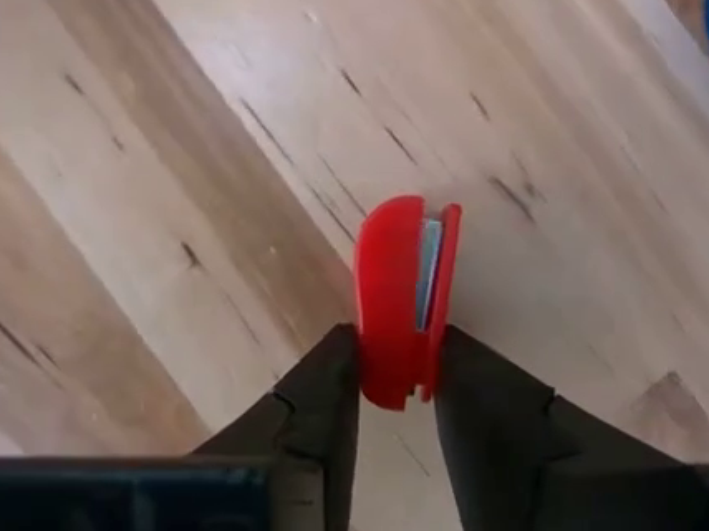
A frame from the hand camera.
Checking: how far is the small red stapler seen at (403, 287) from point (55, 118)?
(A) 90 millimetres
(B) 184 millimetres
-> (A)
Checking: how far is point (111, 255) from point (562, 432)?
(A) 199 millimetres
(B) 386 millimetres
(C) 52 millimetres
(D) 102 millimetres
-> (D)
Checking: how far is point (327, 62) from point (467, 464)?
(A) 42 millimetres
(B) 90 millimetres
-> (B)
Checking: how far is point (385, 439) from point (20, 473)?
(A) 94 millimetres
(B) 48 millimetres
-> (A)
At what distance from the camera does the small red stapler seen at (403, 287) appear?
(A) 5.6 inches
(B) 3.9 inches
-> (B)
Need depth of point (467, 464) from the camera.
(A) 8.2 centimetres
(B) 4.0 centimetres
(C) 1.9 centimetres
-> (A)
